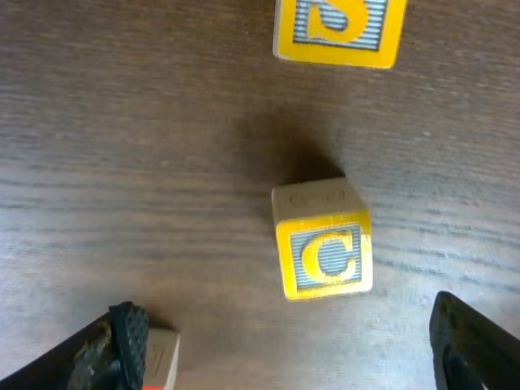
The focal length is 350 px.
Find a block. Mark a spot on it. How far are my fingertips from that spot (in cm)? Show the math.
Where the fingertips would meet: at (273, 320), depth: about 9.5 cm
Block: at (321, 210), depth: about 11.1 cm
Forward = object depth - fingertip depth = 11.1 - 9.5 = 1.6 cm
Right of the fingertips: about 1.5 cm
Down from the fingertips: about -2.9 cm
Straight-line distance = sqrt(forward^2 + right^2 + down^2) = sqrt(1.6^2 + 1.5^2 + (-2.9)^2) = 3.6 cm
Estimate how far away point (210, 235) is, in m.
0.143
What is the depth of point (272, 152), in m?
0.131
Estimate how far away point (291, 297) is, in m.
0.118
